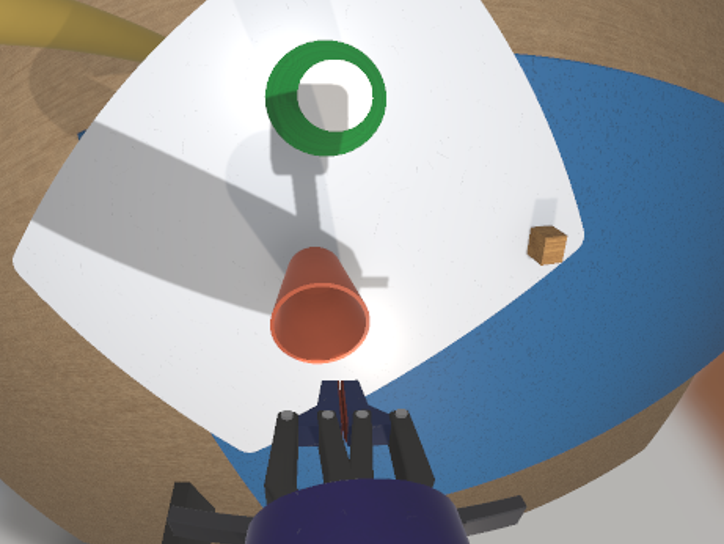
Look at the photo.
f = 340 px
| the block near (x=547, y=244) depth from viewpoint (inches) | 12 |
| the block near (x=547, y=244) ↔ the spot at (x=537, y=351) distance (inches) | 7 |
| the spot at (x=558, y=452)/the cup near (x=318, y=312) closer to camera | cup near (x=318, y=312) |
| the bottle near (x=325, y=98) distance from lens (inches) | 5 |
| the spot at (x=541, y=183) depth estimate (inches) | 12 |
| the cup near (x=318, y=312)–the bottle near (x=325, y=98) distance (inches) | 8 |
